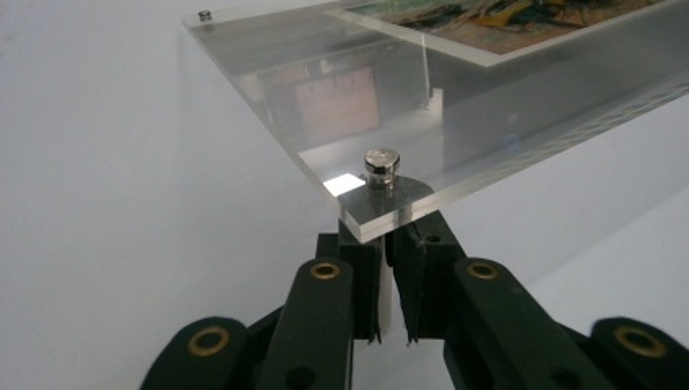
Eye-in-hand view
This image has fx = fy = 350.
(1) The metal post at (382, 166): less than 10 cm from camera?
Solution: yes
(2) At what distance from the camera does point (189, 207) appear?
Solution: about 15.2 cm
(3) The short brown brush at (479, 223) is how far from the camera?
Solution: I don't see the short brown brush anywhere in the frame.
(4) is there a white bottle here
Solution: no
